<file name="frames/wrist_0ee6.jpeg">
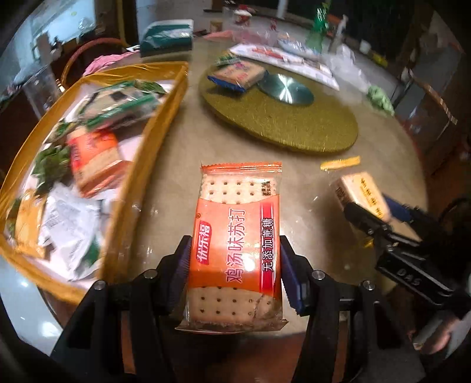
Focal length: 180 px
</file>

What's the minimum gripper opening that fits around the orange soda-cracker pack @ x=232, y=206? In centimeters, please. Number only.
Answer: 5.3
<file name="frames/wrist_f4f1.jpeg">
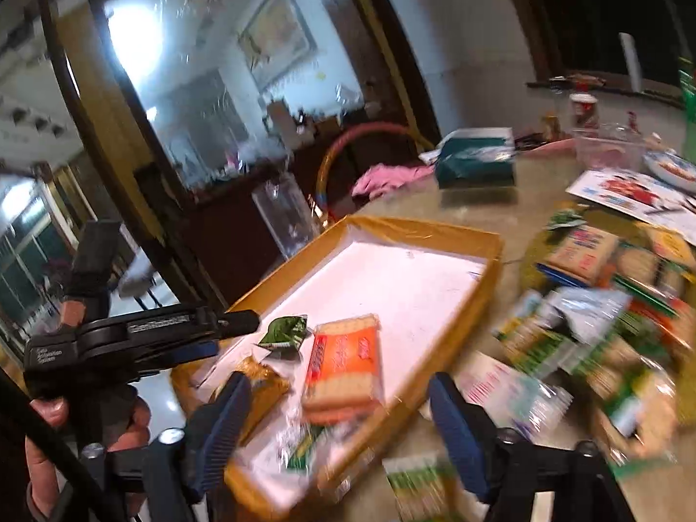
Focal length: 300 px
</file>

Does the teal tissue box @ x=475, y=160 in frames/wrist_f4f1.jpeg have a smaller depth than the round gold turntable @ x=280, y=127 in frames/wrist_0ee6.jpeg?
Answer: no
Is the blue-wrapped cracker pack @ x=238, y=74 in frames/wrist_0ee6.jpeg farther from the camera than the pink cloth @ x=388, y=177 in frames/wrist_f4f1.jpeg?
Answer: no
